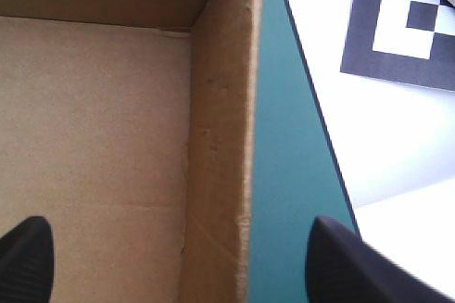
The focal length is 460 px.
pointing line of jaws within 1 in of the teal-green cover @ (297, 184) Nope.
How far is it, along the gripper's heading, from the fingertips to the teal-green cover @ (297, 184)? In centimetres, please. Approximately 11.8 cm.
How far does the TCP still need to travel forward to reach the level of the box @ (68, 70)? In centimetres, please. Approximately 13.1 cm.
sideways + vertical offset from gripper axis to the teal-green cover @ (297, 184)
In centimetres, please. Right by 6.5 cm and down by 4.3 cm.
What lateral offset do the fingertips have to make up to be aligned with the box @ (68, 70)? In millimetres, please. Left by 57 mm.
